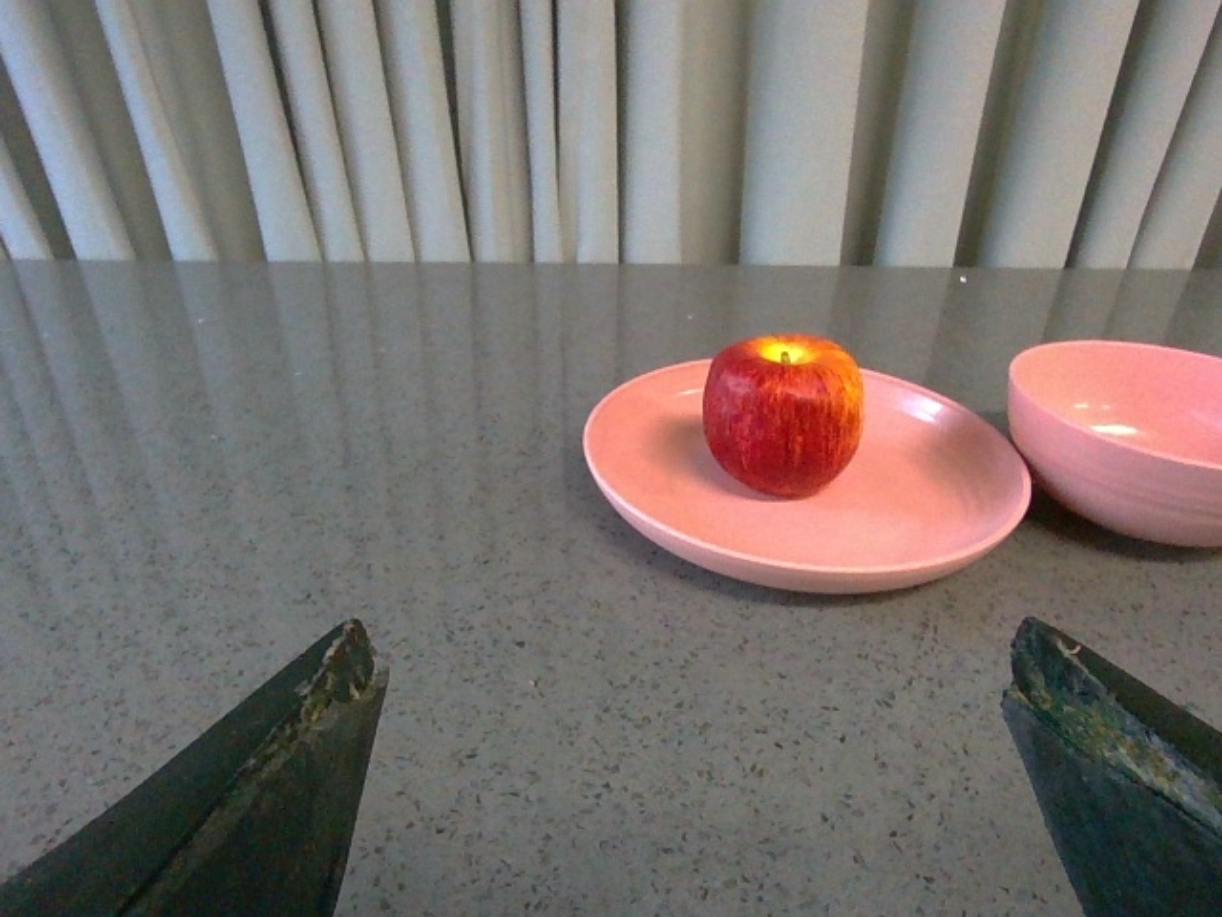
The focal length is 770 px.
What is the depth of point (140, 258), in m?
0.721
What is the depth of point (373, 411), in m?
0.433
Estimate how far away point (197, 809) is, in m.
0.066
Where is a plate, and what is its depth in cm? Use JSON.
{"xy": [936, 486], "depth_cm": 35.3}
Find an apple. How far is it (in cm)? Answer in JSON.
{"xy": [783, 392], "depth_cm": 30.9}
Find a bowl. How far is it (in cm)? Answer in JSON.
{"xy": [1114, 419], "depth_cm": 38.7}
